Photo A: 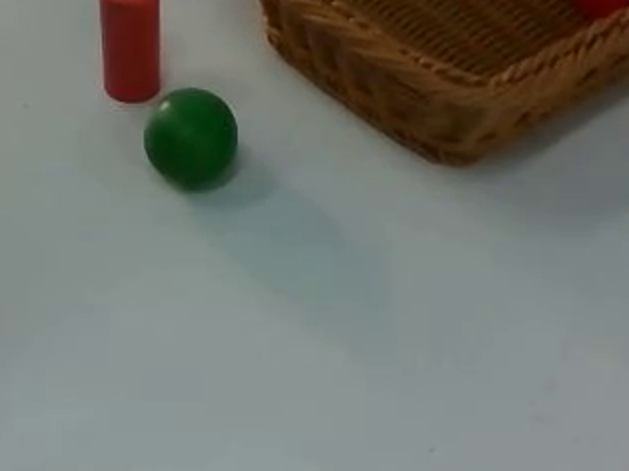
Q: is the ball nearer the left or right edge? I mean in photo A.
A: Left
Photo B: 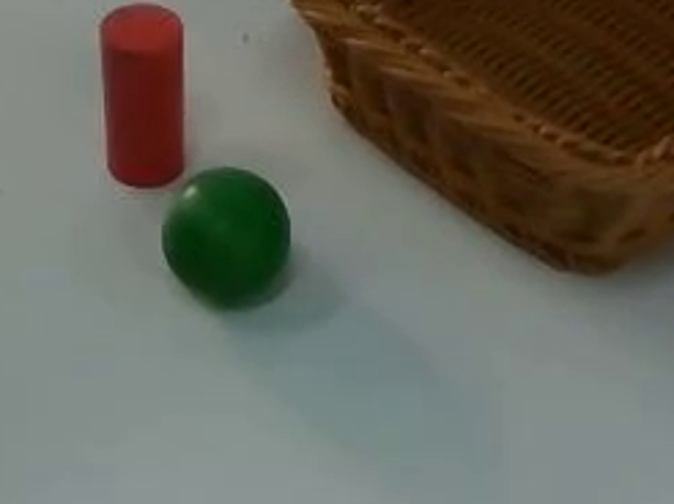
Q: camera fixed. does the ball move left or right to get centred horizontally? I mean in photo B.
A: Right
